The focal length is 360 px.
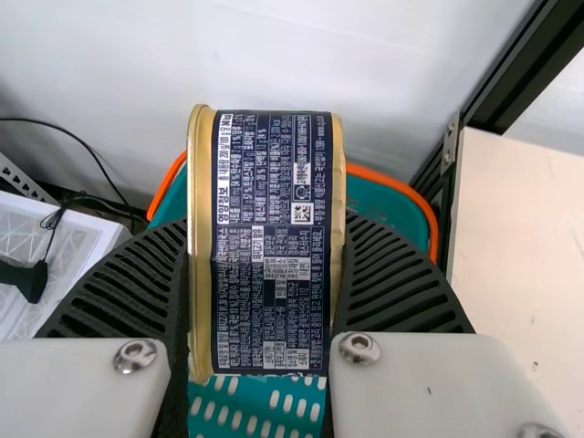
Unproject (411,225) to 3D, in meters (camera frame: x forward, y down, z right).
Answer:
(0.380, 0.013, 0.128)

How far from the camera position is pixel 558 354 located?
0.290 m

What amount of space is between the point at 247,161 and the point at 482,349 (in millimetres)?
76

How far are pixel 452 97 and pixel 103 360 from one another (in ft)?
1.495

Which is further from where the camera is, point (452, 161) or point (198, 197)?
point (452, 161)

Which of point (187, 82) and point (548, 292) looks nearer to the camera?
point (548, 292)

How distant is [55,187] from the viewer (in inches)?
39.12

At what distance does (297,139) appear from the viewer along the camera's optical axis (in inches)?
4.23

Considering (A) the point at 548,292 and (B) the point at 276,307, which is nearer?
(B) the point at 276,307

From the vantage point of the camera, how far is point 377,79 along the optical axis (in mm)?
431

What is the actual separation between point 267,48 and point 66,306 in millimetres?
417

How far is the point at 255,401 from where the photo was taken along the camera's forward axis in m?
0.454

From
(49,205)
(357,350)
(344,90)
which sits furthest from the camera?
(49,205)

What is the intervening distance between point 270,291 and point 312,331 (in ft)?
0.059

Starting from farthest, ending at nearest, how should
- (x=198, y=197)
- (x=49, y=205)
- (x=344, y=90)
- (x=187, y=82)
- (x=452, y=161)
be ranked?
(x=49, y=205)
(x=187, y=82)
(x=344, y=90)
(x=452, y=161)
(x=198, y=197)

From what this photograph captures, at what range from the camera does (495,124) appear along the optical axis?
1.238 feet

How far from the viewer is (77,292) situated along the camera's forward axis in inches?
3.39

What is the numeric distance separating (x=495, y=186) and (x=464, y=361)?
1.127 feet

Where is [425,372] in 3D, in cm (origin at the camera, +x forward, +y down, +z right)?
(6.2, 2.8, 2.3)

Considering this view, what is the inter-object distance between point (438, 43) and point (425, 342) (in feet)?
1.269

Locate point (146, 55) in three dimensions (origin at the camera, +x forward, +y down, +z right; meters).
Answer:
(0.492, -0.220, -0.203)

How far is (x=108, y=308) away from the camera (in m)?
0.082

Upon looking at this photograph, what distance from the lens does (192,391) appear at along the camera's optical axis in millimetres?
454
